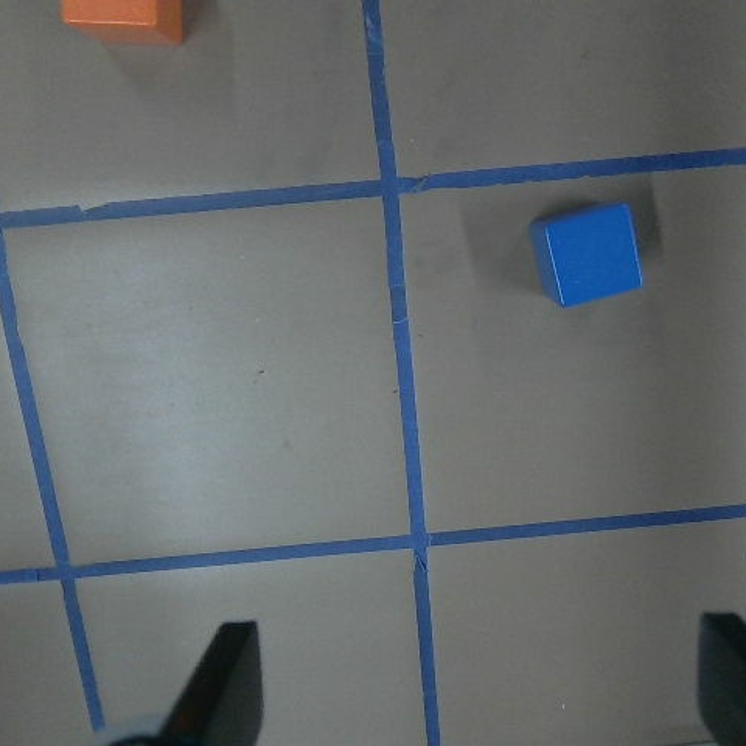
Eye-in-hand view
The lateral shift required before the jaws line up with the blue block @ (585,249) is 8.0 centimeters to the right.
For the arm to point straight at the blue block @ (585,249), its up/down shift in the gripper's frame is 9.9 centimeters up.
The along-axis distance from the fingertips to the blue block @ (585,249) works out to 26.0 centimeters.
